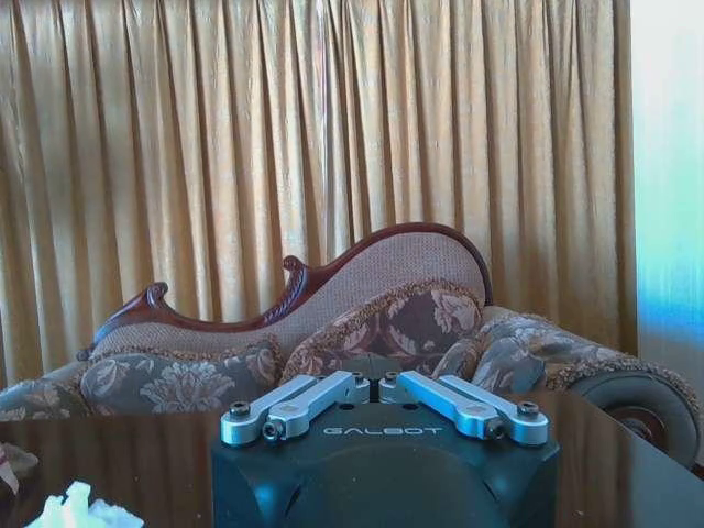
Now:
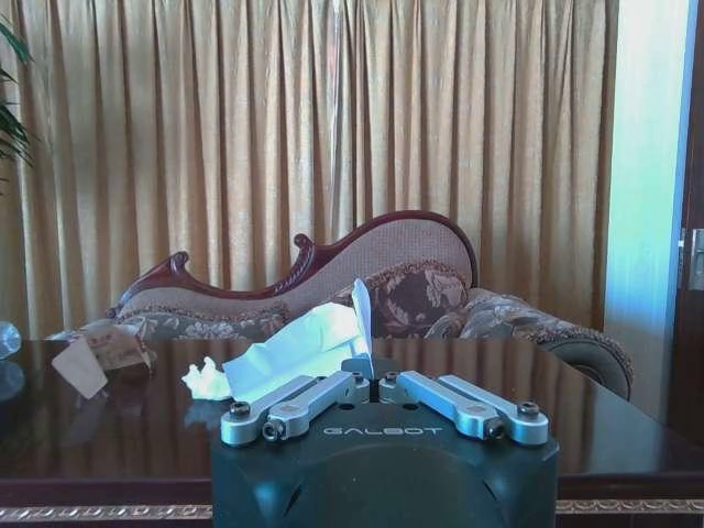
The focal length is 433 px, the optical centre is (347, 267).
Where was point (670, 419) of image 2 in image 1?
out of view
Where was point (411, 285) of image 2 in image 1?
[417, 308]
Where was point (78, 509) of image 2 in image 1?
out of view
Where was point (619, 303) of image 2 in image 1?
[655, 313]
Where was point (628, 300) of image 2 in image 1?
[666, 310]
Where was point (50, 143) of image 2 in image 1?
[21, 172]
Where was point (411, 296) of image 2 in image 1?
[417, 321]
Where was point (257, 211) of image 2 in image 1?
[246, 233]
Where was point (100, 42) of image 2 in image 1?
[70, 62]
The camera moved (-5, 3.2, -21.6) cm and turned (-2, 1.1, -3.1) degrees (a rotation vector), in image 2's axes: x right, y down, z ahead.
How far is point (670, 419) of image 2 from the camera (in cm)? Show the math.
Match in image 1: out of view, so can't triangulate
Depth by eye: about 172.8 cm
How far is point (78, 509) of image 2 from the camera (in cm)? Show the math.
Match in image 1: out of view, so can't triangulate
Depth by eye: about 38.0 cm
